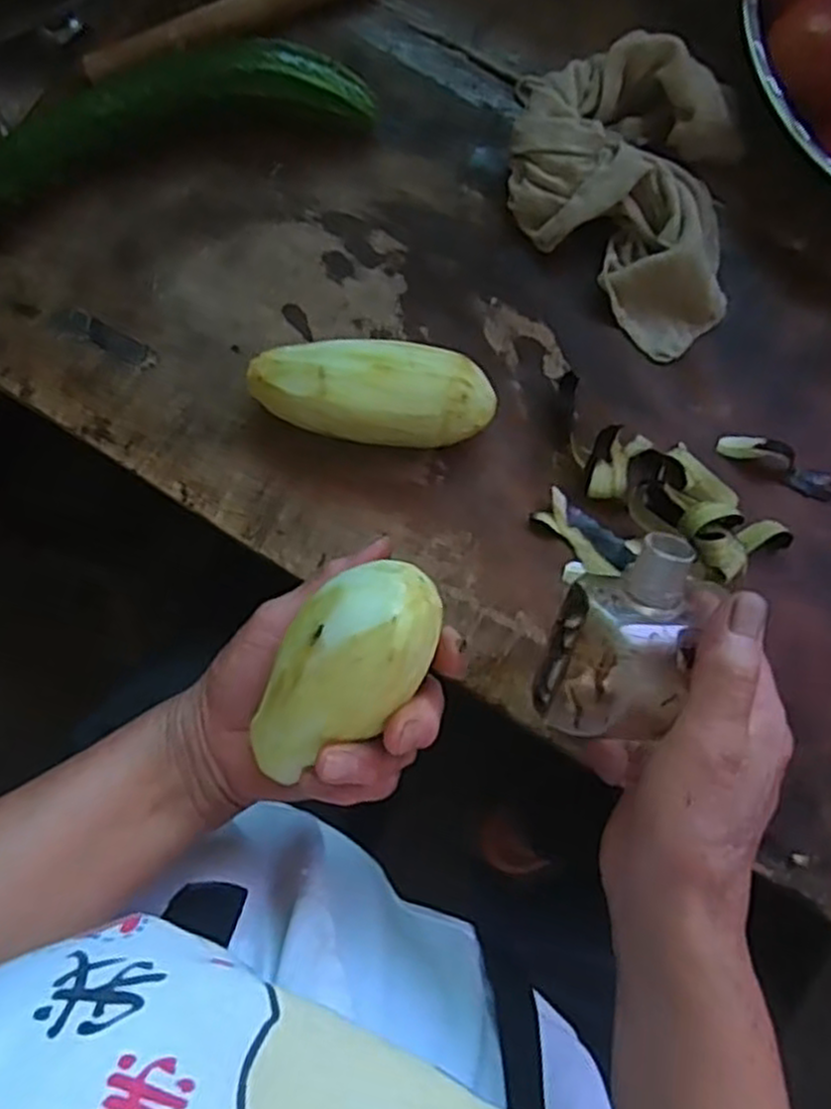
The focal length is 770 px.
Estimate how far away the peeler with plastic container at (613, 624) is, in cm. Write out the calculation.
Edges: (661, 533), (592, 739)
Physical size ≈ 8.1 cm
Apparent size = sqrt((661 - 592)^2 + (739 - 533)^2) = 217 px
Depth = focal length * physical size / apparent size = 770 * 8.1 / 217 = 28.7 cm
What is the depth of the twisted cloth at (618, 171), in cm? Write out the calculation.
Edges: (647, 31), (647, 358)
Physical size ≈ 18.0 cm
Apparent size = 358 - 31 = 327 px
Depth = focal length * physical size / apparent size = 770 * 18.0 / 327 = 42.4 cm
